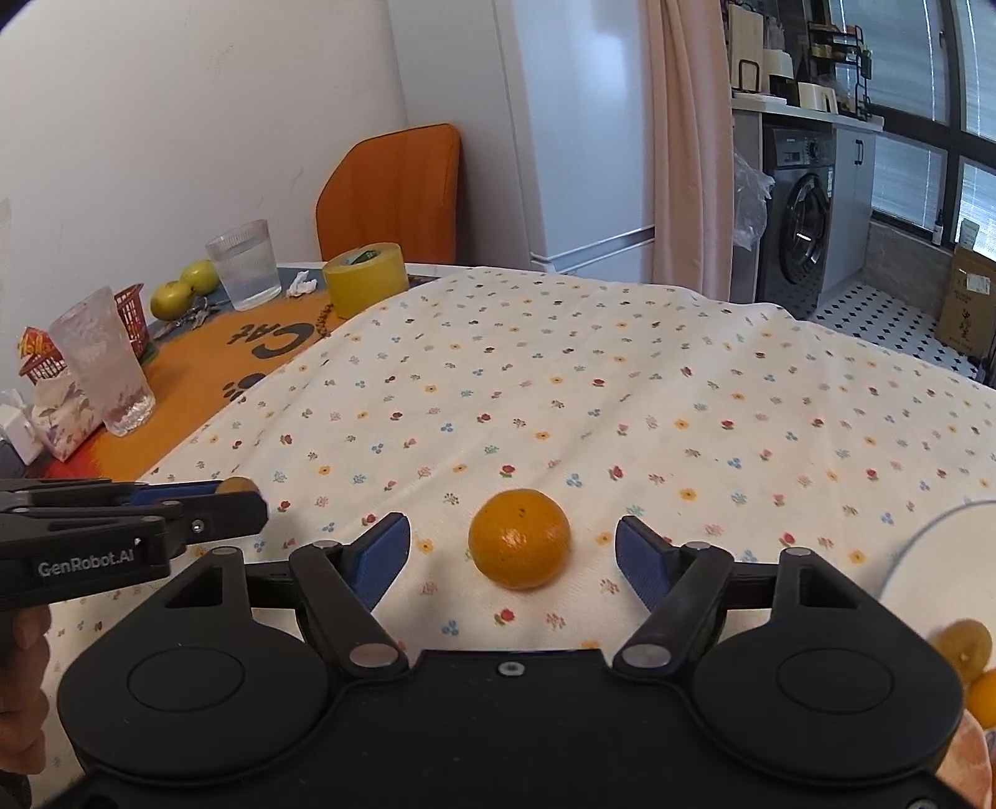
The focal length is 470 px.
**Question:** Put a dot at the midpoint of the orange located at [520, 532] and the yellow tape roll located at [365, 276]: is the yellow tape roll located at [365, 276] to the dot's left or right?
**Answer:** left

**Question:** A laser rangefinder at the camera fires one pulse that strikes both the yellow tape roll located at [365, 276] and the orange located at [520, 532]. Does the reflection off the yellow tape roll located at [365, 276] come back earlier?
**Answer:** no

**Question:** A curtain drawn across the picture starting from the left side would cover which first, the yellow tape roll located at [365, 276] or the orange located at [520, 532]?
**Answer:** the yellow tape roll

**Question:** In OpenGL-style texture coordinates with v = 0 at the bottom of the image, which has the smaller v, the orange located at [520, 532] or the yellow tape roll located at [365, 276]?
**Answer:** the orange

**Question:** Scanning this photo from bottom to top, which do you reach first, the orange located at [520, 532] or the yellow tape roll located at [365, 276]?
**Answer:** the orange

